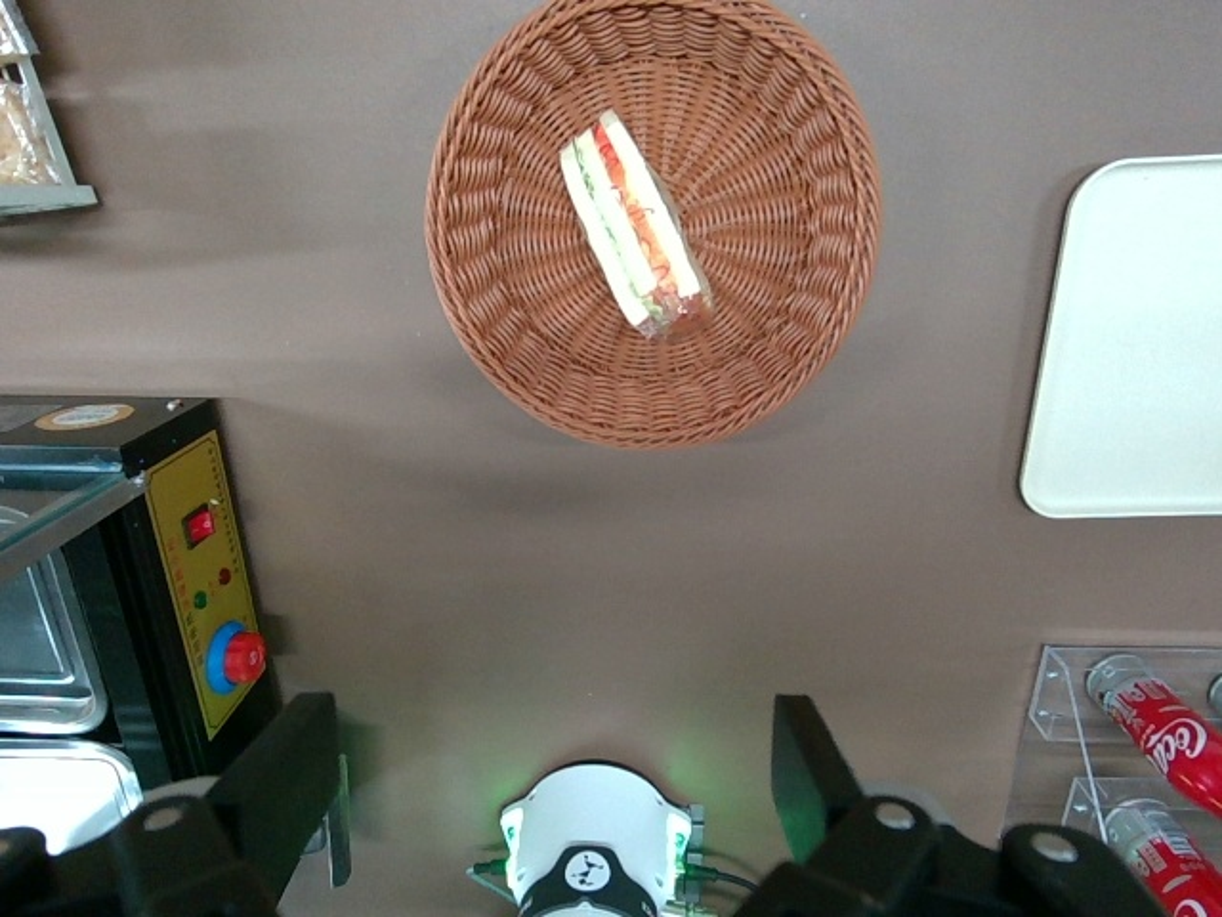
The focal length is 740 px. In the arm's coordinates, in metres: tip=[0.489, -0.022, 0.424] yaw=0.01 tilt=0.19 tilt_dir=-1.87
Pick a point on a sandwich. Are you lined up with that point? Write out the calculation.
Sandwich: pixel (634, 226)
Where the gripper would land: (627, 347)
Offset right in the picture ≈ 0.009 m
Offset up in the picture ≈ 0.090 m
Picture right, in the arm's axes = (cos(yaw), sin(yaw)) = (cos(0.01), sin(0.01)) = (1.000, 0.010)
Picture up, in the arm's axes = (-sin(yaw), cos(yaw)) = (-0.010, 1.000)
Move = offset right × picture right + offset up × picture up = 0.009 × (1.000, 0.010) + 0.090 × (-0.010, 1.000) = (0.008, 0.090) m
Goal = tip + move = (0.489, -0.022) + (0.008, 0.090) = (0.497, 0.068) m
Distance to move = √(0.008² + 0.090²) = 0.090 m
Lined up (within 0.02 m)? 0.090 ≥ 0.02, so no
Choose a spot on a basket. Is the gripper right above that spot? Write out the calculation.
Basket: pixel (783, 325)
Where the gripper would land: (627, 347)
Offset right in the picture ≈ 0.112 m
Offset up in the picture ≈ 0.018 m
Picture right, in the arm's axes = (cos(yaw), sin(yaw)) = (cos(0.01), sin(0.01)) = (1.000, 0.010)
Picture up, in the arm's axes = (-sin(yaw), cos(yaw)) = (-0.010, 1.000)
Move = offset right × picture right + offset up × picture up = 0.112 × (1.000, 0.010) + 0.018 × (-0.010, 1.000) = (0.112, 0.019) m
Goal = tip + move = (0.489, -0.022) + (0.112, 0.019) = (0.601, -0.003) m
Distance to move = √(0.112² + 0.019²) = 0.114 m
Lined up (within 0.02 m)? 0.114 ≥ 0.02, so no
